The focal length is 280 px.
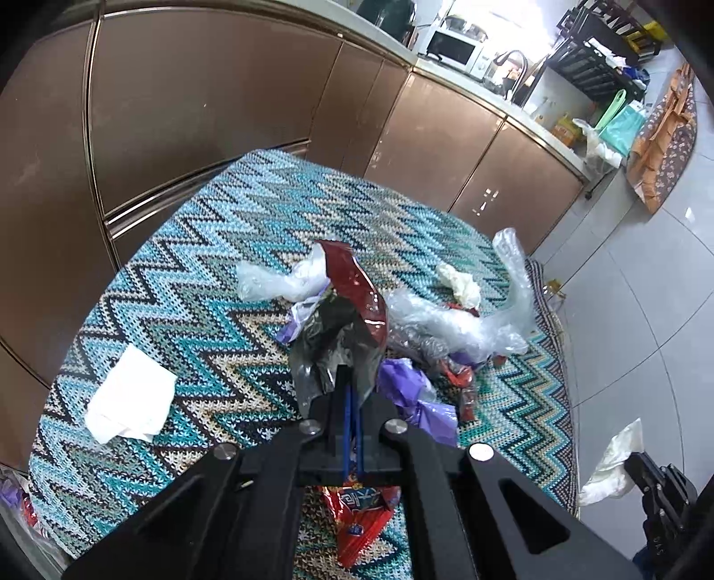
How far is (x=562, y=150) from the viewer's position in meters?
0.756

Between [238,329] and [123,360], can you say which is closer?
[123,360]

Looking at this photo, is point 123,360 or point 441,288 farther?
point 441,288

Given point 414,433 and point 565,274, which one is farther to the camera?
point 565,274

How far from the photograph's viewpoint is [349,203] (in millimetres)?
389

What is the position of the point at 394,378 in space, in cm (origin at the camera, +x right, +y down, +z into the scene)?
(2.8, 5.4, 18.4)

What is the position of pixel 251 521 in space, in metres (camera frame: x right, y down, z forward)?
(-0.021, 0.046, 0.041)

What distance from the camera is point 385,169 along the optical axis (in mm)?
1201

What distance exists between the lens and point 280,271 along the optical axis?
0.868ft

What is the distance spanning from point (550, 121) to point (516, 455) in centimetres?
171.5

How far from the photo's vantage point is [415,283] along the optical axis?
325 millimetres

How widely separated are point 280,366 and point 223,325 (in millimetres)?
58

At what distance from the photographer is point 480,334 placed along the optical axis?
226 mm

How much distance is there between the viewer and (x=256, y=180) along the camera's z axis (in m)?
0.352

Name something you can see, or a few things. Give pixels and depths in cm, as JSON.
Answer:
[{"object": "zigzag tablecloth", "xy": [214, 277], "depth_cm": 23.2}, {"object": "white tissue", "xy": [132, 396], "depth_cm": 12.9}, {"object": "dark red foil snack wrapper", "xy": [352, 307], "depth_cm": 11.7}]

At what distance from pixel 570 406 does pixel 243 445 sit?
420 mm

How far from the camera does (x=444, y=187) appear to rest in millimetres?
1130

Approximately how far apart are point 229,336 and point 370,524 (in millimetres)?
174
